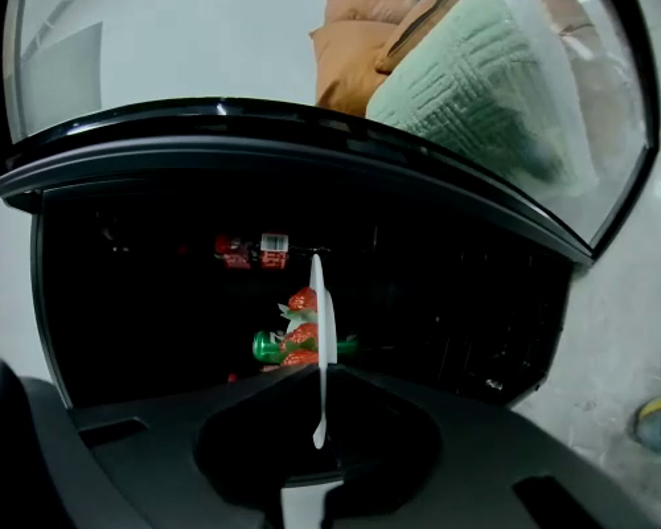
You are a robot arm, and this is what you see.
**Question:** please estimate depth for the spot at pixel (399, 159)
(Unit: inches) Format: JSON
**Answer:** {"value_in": 4.3}

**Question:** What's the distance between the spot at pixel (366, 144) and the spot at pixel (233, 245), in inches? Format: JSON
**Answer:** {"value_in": 7.7}

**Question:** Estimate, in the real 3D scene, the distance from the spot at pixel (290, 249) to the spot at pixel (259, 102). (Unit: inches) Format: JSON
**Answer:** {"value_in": 6.5}

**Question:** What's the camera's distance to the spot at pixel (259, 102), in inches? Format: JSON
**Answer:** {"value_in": 3.4}

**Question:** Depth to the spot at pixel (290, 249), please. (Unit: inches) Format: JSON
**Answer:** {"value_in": 9.3}

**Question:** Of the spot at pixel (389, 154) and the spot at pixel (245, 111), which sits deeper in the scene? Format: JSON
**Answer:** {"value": "spot at pixel (389, 154)"}

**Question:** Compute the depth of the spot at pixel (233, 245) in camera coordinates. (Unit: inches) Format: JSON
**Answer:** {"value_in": 9.1}

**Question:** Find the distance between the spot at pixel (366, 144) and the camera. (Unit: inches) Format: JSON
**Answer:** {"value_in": 4.1}

